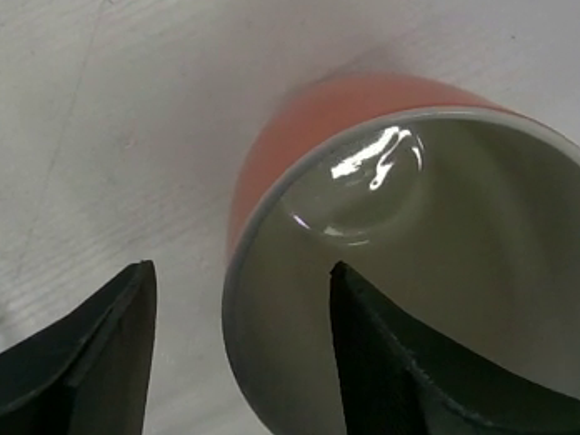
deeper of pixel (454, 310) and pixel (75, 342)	pixel (454, 310)
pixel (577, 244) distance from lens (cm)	14
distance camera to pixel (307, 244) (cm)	22
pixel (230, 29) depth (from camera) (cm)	20
